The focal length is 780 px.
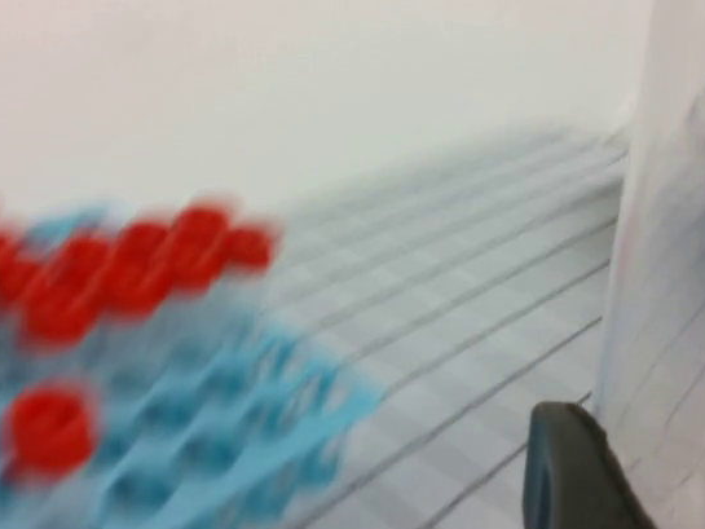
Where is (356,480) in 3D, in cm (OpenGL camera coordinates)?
(0.2, -11.2, -41.0)

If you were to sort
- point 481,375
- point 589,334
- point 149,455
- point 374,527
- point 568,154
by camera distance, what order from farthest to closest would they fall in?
point 568,154 > point 589,334 > point 481,375 > point 374,527 > point 149,455

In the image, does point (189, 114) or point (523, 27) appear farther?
point (523, 27)

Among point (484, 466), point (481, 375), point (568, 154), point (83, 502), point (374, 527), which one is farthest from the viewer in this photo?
point (568, 154)

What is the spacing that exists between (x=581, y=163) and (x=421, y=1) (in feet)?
1.128

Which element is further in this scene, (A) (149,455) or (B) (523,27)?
(B) (523,27)

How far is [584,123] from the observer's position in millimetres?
1057

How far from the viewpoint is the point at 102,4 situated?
1.645ft

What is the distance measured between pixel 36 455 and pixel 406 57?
1.868 ft

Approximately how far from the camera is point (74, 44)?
0.498 metres

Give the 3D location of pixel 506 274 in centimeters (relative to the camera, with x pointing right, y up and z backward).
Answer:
(12.9, -0.9, -65.7)

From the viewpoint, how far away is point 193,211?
1.358ft

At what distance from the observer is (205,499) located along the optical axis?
1.039ft

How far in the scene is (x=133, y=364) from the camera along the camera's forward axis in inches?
14.28

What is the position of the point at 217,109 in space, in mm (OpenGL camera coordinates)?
(-102, 118, -603)

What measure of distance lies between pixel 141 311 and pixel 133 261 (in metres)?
0.030

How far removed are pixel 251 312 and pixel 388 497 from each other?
0.118 metres

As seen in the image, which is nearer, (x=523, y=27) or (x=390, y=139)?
(x=390, y=139)

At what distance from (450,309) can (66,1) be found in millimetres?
331

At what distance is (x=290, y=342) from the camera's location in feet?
1.364

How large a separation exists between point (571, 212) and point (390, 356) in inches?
14.38

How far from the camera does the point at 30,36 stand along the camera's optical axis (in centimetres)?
47.6

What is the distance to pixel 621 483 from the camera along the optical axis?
0.090 m
